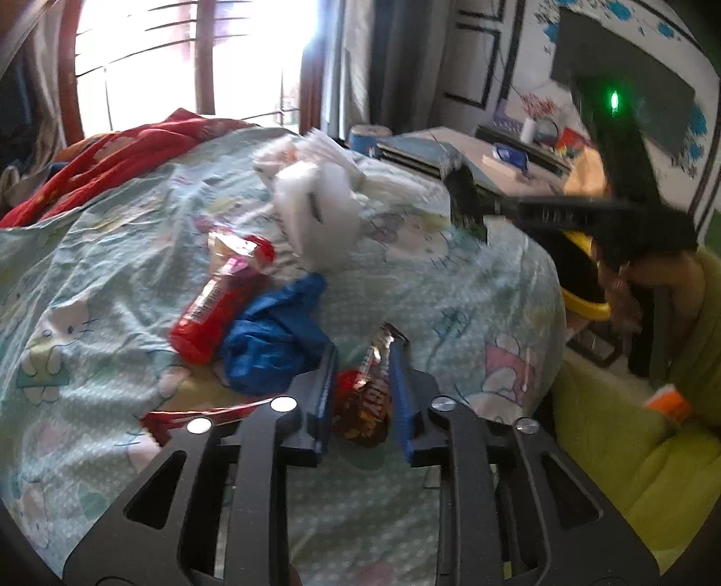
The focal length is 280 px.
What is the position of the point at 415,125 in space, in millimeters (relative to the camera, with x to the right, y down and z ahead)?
(466, -1367, 2029)

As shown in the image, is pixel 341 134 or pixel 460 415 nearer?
pixel 460 415

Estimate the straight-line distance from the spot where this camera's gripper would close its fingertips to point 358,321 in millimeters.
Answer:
50

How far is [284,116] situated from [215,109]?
1.944 ft

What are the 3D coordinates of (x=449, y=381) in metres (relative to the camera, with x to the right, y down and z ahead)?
(0.053, 0.056, 0.153)

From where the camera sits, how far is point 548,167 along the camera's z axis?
1.51 metres

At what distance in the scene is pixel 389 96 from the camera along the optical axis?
185.8cm

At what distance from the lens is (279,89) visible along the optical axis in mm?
1514

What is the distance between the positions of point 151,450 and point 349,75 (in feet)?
6.94

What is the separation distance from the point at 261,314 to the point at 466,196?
0.17m

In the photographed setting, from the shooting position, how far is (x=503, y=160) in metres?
0.93

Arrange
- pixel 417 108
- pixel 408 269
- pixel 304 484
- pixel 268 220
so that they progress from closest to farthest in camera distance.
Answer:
pixel 304 484
pixel 408 269
pixel 268 220
pixel 417 108

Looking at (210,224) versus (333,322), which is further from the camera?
(210,224)

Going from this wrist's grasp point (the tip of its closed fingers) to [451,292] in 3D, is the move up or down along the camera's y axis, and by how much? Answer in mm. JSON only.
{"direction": "up", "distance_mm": 31}

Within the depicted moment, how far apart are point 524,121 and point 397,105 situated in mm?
1079

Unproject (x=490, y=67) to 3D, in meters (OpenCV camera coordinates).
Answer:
(1.098, -1.849, 1.592)

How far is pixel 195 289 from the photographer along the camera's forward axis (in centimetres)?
18.4

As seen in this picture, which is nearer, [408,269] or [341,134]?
[408,269]

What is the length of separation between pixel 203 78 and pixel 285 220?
1.65 m

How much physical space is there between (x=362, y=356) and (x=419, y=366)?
35 mm

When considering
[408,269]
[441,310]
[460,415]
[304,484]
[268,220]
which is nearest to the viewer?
[460,415]

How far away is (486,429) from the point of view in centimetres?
6.8

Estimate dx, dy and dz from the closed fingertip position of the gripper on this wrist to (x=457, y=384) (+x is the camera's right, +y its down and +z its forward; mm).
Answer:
(58, 23, 21)

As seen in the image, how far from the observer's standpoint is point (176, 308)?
0.17 meters

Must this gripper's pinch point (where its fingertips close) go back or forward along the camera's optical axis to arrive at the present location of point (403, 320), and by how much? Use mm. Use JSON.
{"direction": "forward", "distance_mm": 50}

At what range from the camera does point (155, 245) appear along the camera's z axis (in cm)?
20.9

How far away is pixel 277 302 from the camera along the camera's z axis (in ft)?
0.49
